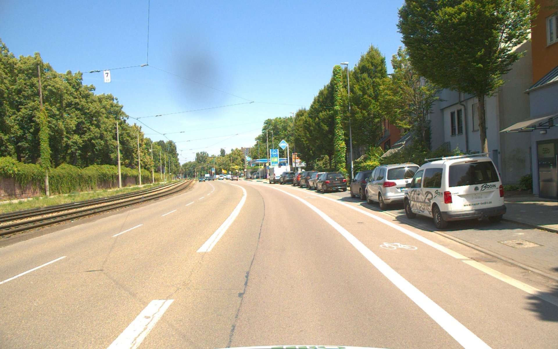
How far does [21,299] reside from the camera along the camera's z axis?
259 inches

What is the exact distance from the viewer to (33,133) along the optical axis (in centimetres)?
5285

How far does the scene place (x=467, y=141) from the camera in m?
28.7

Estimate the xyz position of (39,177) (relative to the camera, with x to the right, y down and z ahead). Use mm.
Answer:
(-23674, 504, 45451)

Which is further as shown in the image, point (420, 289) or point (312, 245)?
point (312, 245)

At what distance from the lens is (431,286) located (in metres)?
6.73

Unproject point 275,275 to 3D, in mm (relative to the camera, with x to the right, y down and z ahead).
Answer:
(-122, 1524, 7259)

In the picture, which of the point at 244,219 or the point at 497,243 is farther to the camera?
the point at 244,219

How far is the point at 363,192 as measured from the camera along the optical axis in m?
24.4

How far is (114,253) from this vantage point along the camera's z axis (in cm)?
1021

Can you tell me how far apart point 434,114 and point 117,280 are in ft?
95.3

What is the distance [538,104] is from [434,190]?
7.67 m

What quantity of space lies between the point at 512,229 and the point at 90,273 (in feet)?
31.4

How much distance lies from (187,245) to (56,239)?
19.2 ft

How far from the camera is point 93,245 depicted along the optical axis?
39.2ft

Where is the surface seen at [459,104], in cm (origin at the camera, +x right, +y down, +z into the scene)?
(1117, -404, 2980)

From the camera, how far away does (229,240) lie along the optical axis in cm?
1078

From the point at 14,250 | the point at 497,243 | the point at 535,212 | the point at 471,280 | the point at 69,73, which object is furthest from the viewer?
the point at 69,73

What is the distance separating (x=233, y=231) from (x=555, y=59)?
16890mm

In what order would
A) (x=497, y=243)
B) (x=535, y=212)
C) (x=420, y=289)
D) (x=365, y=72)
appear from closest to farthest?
(x=420, y=289)
(x=497, y=243)
(x=535, y=212)
(x=365, y=72)

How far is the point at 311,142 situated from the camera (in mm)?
59084

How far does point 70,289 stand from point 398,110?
24.4m
